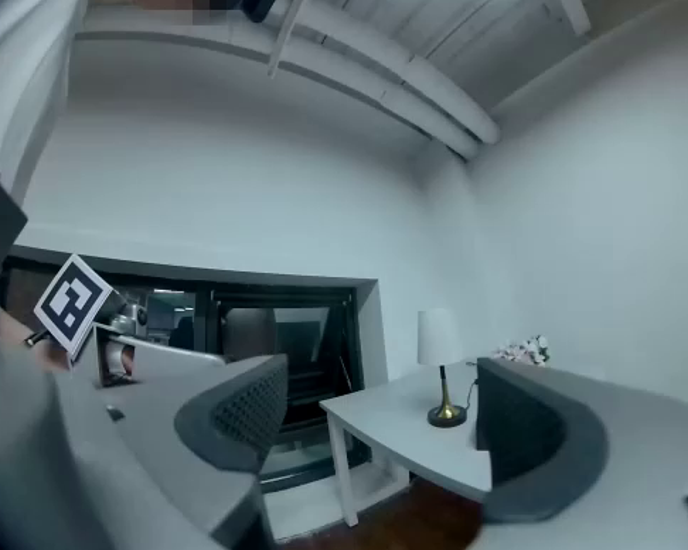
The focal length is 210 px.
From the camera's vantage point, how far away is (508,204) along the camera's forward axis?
1.184m

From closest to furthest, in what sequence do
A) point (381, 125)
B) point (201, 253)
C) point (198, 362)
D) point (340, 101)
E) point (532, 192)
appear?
point (198, 362)
point (201, 253)
point (532, 192)
point (340, 101)
point (381, 125)

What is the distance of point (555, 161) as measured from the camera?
0.844m

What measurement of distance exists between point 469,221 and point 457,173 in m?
0.414

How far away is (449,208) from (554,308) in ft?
3.334

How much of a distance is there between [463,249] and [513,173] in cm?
68.5

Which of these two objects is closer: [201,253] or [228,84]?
[201,253]

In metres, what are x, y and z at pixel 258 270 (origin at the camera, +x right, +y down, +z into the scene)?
(-0.394, -0.016, 0.970)

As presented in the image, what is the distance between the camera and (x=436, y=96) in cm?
95.6

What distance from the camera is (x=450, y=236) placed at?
1.435 metres

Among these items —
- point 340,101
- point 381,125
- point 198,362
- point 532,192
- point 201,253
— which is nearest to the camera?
point 198,362

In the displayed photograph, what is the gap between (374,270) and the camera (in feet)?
4.167

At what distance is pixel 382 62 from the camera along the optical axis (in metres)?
0.799

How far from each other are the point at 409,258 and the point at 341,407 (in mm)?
1022

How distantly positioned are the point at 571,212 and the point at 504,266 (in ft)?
1.873

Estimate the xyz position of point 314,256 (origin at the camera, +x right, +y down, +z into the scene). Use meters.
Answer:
(-0.153, -0.095, 1.122)

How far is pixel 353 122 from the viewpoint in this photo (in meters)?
1.417

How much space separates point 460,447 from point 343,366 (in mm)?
1117

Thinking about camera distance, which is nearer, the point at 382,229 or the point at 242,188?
the point at 242,188

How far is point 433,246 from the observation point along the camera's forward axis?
158.3 centimetres

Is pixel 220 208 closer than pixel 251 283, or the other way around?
pixel 220 208

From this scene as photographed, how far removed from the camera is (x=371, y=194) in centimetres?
142.1

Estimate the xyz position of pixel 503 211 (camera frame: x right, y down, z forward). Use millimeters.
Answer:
(1129, -445, 1225)
